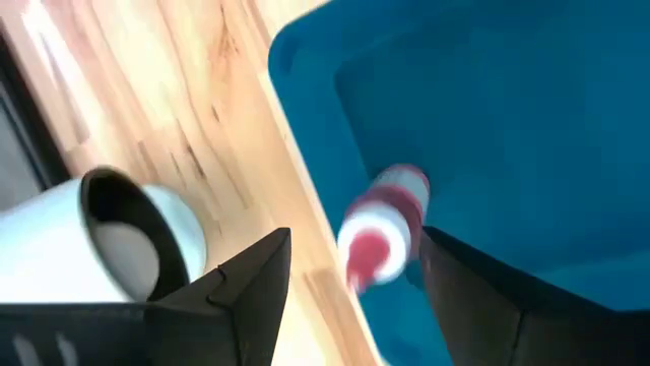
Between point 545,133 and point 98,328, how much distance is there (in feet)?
0.694

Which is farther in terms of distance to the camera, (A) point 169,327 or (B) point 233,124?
(B) point 233,124

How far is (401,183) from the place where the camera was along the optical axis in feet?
0.547

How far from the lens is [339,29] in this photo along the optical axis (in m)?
0.167

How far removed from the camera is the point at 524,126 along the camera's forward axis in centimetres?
18.4

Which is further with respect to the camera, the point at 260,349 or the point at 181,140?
the point at 181,140

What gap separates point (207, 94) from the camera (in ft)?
0.808

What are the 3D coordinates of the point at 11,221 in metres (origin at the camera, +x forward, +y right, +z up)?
(0.169, -0.164, -0.018)

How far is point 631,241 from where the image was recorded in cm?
18.0

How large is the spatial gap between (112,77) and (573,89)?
327 mm

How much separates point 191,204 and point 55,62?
0.584 ft

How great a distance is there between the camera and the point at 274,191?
247mm

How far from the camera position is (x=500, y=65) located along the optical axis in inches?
7.09

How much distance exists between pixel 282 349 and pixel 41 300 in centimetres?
18.3

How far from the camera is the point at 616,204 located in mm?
179

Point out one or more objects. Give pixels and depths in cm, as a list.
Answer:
- red food coloring bottle (381, 226): 12.2 cm

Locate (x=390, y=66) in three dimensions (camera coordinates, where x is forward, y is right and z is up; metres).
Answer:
(0.198, 0.038, 0.072)

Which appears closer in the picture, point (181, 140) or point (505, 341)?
point (505, 341)
